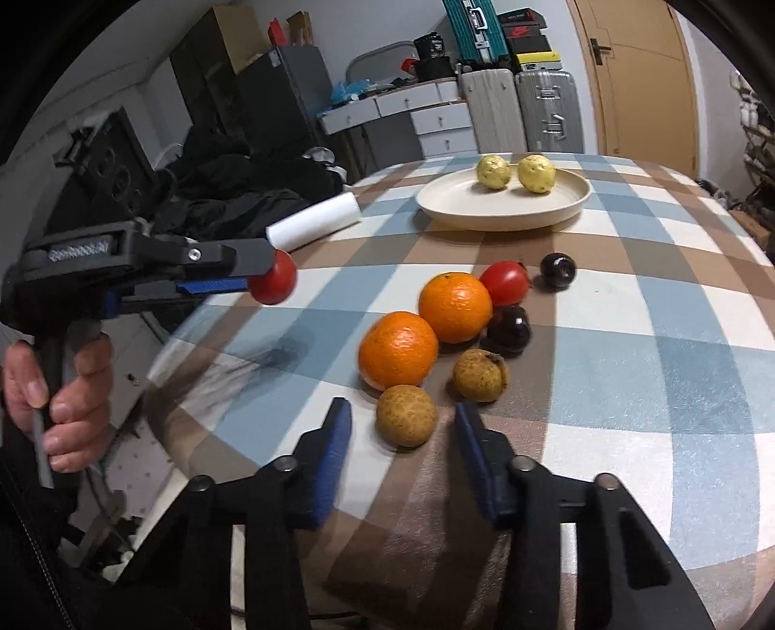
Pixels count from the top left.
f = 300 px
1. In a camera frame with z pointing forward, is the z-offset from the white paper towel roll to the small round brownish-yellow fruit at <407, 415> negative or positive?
negative
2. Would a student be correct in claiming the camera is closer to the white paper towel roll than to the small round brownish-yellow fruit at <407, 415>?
no
